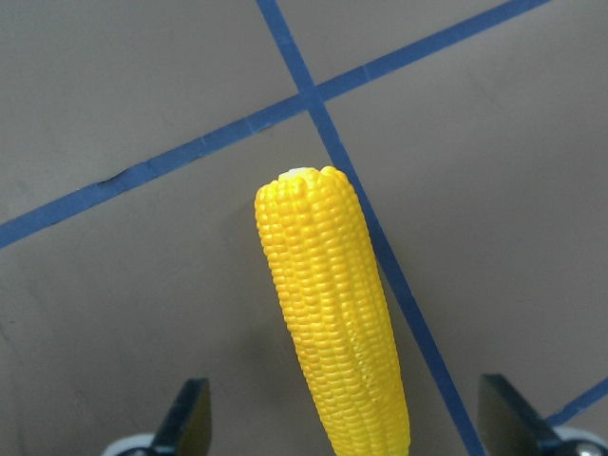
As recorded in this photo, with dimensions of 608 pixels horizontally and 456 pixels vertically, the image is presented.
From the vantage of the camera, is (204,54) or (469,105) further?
(469,105)

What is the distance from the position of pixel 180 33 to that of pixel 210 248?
0.365ft

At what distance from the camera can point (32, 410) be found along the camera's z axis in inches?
8.42

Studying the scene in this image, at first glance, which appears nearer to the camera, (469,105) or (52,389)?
(52,389)

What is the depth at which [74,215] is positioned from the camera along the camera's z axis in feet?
0.71

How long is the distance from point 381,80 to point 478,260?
0.391 ft

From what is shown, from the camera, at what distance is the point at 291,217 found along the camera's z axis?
195 mm

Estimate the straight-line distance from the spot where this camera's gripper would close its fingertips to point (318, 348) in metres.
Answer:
0.04

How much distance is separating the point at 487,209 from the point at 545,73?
9.1 centimetres

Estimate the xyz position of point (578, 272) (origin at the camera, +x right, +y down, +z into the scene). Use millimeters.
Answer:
(169, 28, 274)

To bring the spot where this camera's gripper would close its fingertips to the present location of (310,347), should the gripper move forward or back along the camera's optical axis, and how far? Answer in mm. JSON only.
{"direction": "forward", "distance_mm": 44}

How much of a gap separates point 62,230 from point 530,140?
0.27m

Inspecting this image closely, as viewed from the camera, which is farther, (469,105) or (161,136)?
(469,105)

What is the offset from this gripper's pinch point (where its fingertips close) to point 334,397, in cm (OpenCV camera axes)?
(0.1, 2.1, 4.5)

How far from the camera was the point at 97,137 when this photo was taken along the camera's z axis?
0.22 meters

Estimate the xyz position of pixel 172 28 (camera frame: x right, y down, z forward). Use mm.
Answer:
(-69, -101, 224)

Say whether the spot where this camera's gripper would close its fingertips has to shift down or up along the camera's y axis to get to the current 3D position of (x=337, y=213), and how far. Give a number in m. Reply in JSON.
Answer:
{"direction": "up", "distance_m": 0.065}

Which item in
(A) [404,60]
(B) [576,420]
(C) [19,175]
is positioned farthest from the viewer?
(B) [576,420]

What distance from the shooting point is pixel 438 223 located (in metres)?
0.26

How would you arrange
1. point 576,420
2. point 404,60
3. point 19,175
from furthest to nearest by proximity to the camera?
1. point 576,420
2. point 404,60
3. point 19,175

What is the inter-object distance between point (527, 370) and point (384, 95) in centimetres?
18.7

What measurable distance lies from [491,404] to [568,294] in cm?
17.4

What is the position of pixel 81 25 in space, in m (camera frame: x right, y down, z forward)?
(-0.112, -0.099, 0.215)

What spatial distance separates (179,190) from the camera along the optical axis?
22.6 cm

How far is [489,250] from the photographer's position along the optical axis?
0.858ft

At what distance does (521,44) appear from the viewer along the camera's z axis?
10.33 inches

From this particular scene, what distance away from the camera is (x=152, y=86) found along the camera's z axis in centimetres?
22.2
